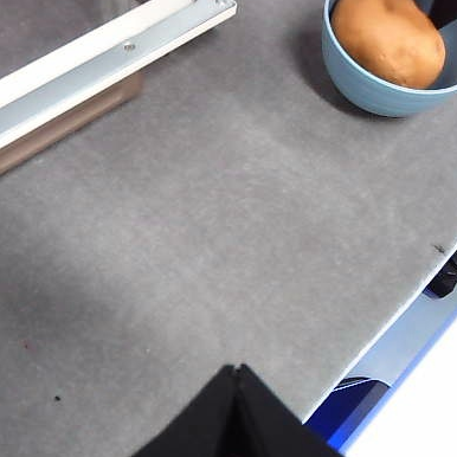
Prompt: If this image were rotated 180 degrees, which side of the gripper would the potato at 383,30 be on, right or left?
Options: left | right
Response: left

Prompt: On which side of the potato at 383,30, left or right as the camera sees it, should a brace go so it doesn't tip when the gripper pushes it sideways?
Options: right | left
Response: right

